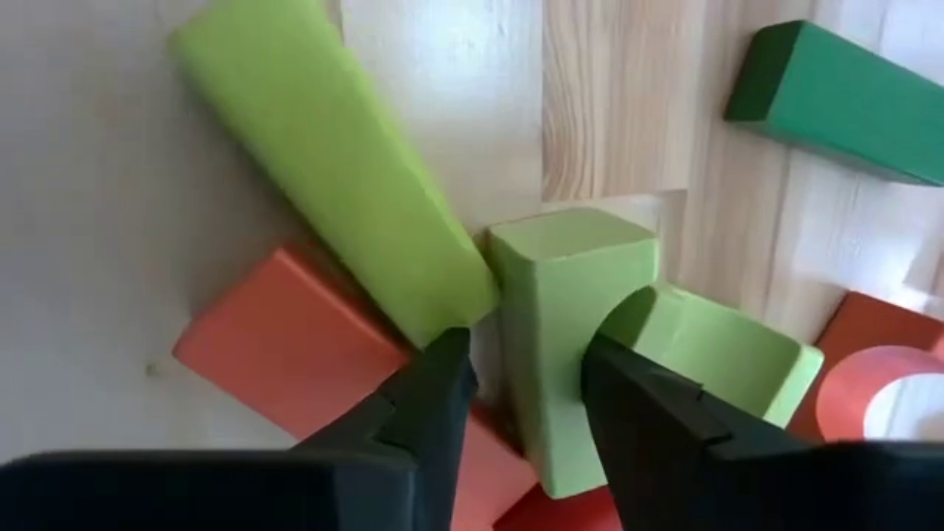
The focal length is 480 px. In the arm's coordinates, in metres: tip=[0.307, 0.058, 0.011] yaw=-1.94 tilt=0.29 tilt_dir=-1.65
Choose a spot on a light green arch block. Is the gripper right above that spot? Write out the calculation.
Light green arch block: at (568, 339)
Spot straight below the gripper: (527, 348)
Error right in the image ~ 0.003 m
Error up in the image ~ 0.008 m
Image right, in the arm's axes = (cos(yaw), sin(yaw)) = (cos(-1.94), sin(-1.94)) = (-0.361, -0.933)
Image up, in the arm's axes = (-sin(yaw), cos(yaw)) = (0.933, -0.361)
Move = error right * image right + error up * image up = 0.003 * (-0.361, -0.933) + 0.008 * (0.933, -0.361) = (0.006, -0.006) m
Goal = tip + move = (0.307, 0.058) + (0.006, -0.006) = (0.313, 0.052) m
Length of the move = sqrt(0.006**2 + (-0.006)**2) = 0.008 m
Lined up (within 0.02 m)? 0.008 < 0.02, so yes
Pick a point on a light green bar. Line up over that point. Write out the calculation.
Light green bar: at (332, 164)
Spot straight below the gripper: (527, 348)
Error right in the image ~ -0.039 m
Error up in the image ~ 0.042 m
Image right, in the arm's axes = (cos(yaw), sin(yaw)) = (cos(-1.94), sin(-1.94)) = (-0.361, -0.933)
Image up, in the arm's axes = (-sin(yaw), cos(yaw)) = (0.933, -0.361)
Move = error right * image right + error up * image up = -0.039 * (-0.361, -0.933) + 0.042 * (0.933, -0.361) = (0.053, 0.021) m
Goal = tip + move = (0.307, 0.058) + (0.053, 0.021) = (0.360, 0.079) m
Length of the move = sqrt(0.053**2 + 0.021**2) = 0.057 m
Lined up already (within 0.02 m)? 0.057 >= 0.02, so no
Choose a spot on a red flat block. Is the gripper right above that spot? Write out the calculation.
Red flat block: at (282, 347)
Spot straight below the gripper: (527, 348)
Error right in the image ~ -0.052 m
Error up in the image ~ 0.006 m
Image right, in the arm's axes = (cos(yaw), sin(yaw)) = (cos(-1.94), sin(-1.94)) = (-0.361, -0.933)
Image up, in the arm's axes = (-sin(yaw), cos(yaw)) = (0.933, -0.361)
Move = error right * image right + error up * image up = -0.052 * (-0.361, -0.933) + 0.006 * (0.933, -0.361) = (0.024, 0.046) m
Goal = tip + move = (0.307, 0.058) + (0.024, 0.046) = (0.331, 0.104) m
Length of the move = sqrt(0.024**2 + 0.046**2) = 0.052 m
Lined up (within 0.02 m)? 0.052 >= 0.02, so no
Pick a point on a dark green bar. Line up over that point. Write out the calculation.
Dark green bar: at (848, 103)
Spot straight below the gripper: (527, 348)
Error right in the image ~ 0.086 m
Error up in the image ~ 0.055 m
Image right, in the arm's axes = (cos(yaw), sin(yaw)) = (cos(-1.94), sin(-1.94)) = (-0.361, -0.933)
Image up, in the arm's axes = (-sin(yaw), cos(yaw)) = (0.933, -0.361)
Move = error right * image right + error up * image up = 0.086 * (-0.361, -0.933) + 0.055 * (0.933, -0.361) = (0.020, -0.100) m
Goal = tip + move = (0.307, 0.058) + (0.020, -0.100) = (0.327, -0.042) m
Length of the move = sqrt(0.020**2 + (-0.100)**2) = 0.102 m
Lined up already (within 0.02 m)? 0.102 >= 0.02, so no
